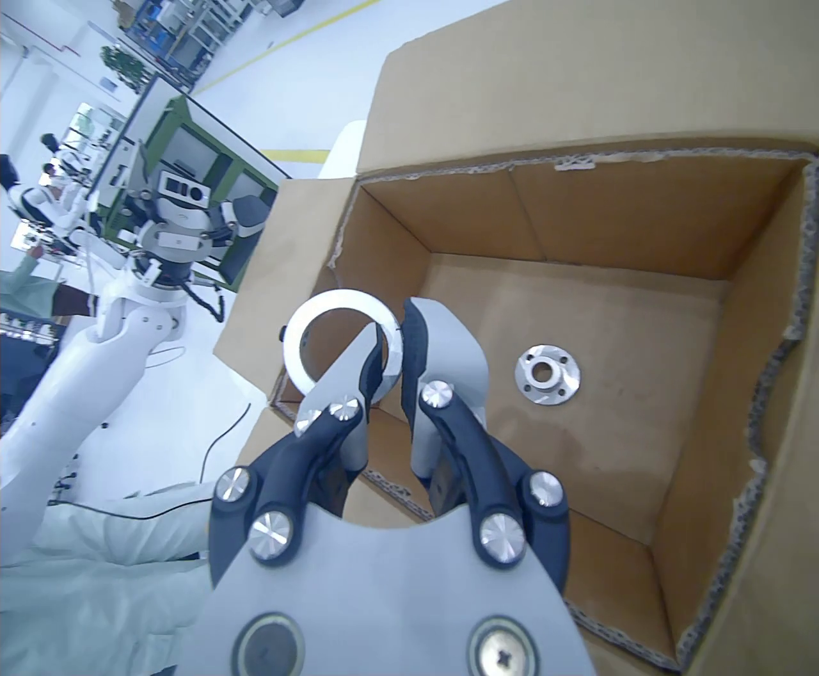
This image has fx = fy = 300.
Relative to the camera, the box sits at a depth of 17.9cm.
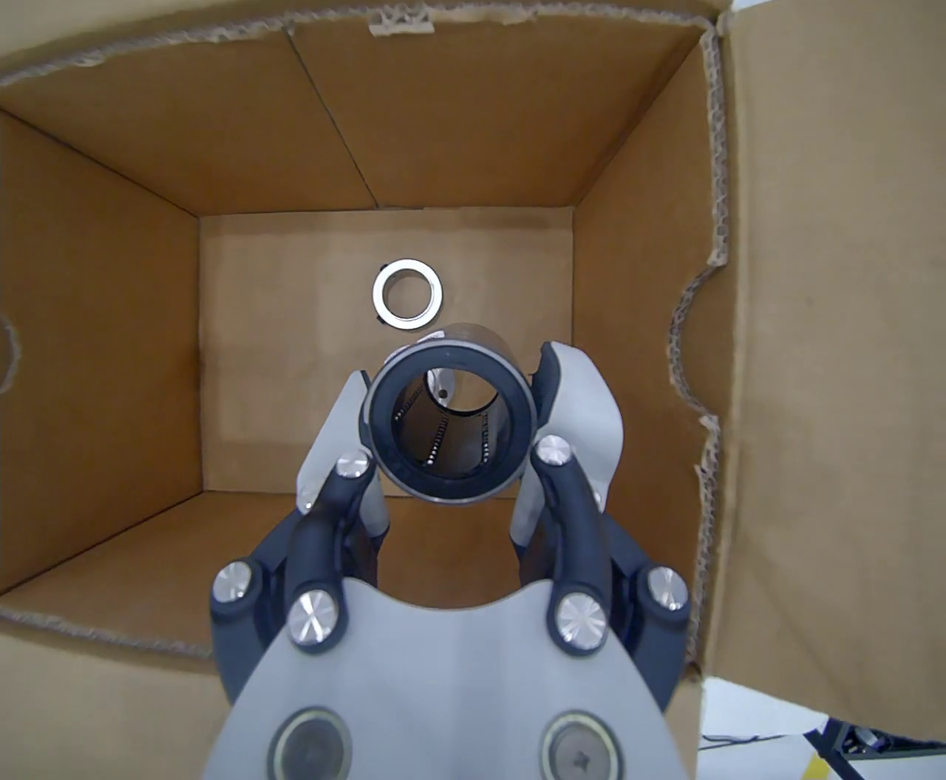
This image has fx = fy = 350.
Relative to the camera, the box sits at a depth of 11.8cm.
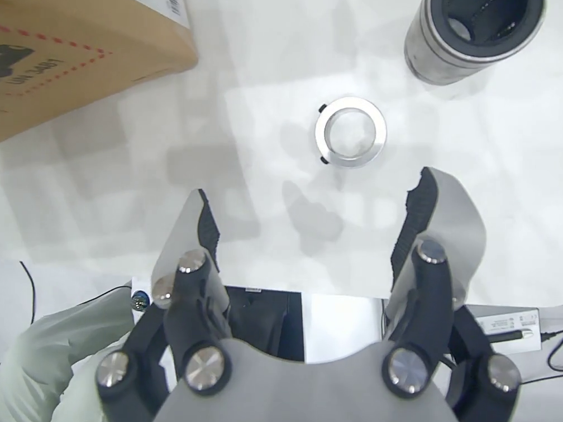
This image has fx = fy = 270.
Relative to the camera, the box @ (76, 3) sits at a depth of 11.5cm.
